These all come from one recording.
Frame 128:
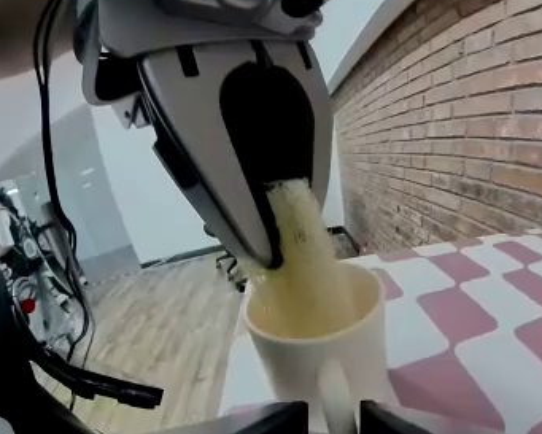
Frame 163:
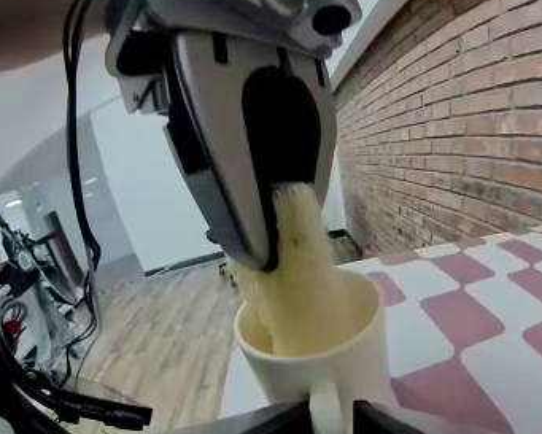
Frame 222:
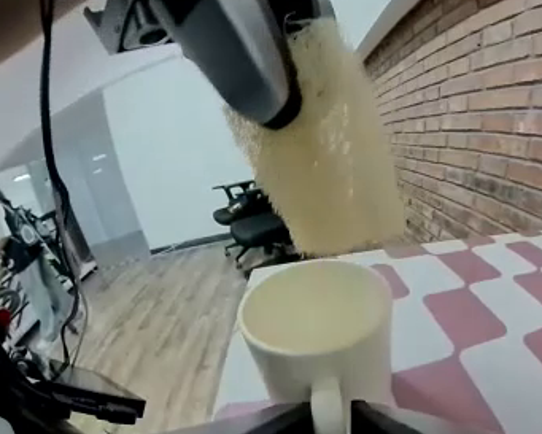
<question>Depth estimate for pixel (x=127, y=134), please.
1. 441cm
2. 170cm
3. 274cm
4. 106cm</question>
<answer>3.</answer>
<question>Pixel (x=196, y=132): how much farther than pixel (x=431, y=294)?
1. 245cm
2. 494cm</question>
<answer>1.</answer>
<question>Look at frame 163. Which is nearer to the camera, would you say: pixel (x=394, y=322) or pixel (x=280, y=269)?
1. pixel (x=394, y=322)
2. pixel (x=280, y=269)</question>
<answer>2.</answer>
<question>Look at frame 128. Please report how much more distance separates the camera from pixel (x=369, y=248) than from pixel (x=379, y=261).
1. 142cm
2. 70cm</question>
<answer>1.</answer>
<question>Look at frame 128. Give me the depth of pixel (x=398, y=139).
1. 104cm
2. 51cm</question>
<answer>1.</answer>
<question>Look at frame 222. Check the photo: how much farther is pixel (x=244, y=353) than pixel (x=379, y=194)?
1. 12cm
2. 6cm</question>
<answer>1.</answer>
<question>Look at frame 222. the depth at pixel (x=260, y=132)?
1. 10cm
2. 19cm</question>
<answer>1.</answer>
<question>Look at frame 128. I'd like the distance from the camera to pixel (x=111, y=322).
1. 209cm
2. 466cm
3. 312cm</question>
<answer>1.</answer>
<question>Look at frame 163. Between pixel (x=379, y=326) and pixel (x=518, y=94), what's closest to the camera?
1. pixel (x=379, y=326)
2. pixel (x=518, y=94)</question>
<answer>1.</answer>
